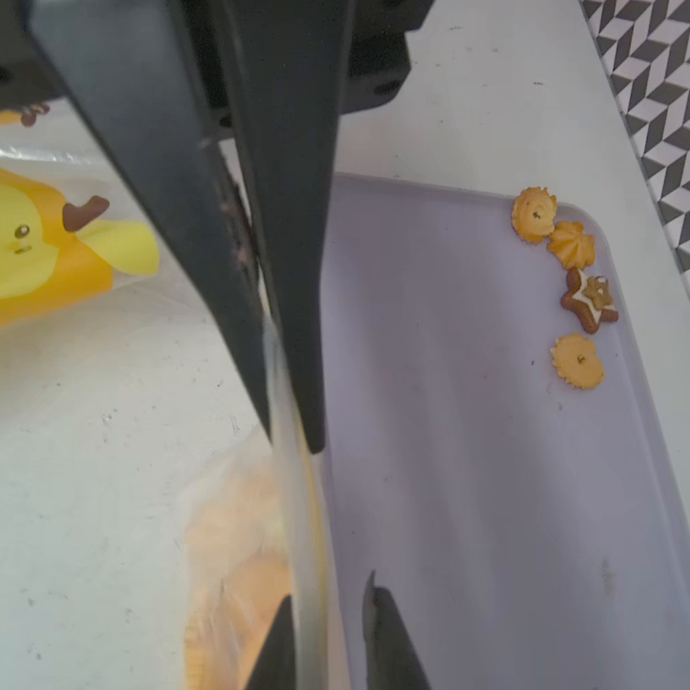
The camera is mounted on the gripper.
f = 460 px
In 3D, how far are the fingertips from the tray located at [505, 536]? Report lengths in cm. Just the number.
26.7
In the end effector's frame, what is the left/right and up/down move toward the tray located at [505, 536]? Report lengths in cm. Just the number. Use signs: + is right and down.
14.2, 15.4
